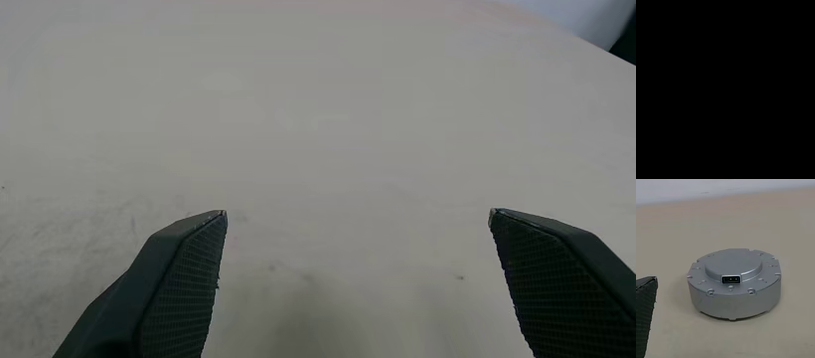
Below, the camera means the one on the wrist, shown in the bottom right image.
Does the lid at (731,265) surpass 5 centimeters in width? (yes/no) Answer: yes
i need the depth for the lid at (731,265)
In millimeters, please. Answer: 220 millimeters
